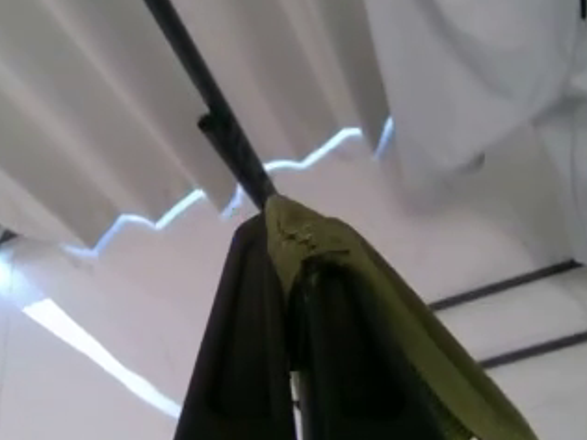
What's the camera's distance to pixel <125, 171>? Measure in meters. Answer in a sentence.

The distance between the lens and pixel <125, 171> is 1.494 m.

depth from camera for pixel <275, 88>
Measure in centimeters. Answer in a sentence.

Relative to the camera, pixel <275, 88> sits at a depth of 140.6 cm.

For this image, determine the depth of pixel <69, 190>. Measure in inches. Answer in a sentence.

The distance from the camera to pixel <69, 190> is 59.6 in.

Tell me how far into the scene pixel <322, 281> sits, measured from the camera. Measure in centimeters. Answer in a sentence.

Measured from the camera, pixel <322, 281> is 8.6 cm away.

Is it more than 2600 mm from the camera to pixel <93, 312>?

No.

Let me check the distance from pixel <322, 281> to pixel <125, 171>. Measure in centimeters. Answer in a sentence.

Pixel <125, 171> lies at a distance from pixel <322, 281> of about 147.7 cm.

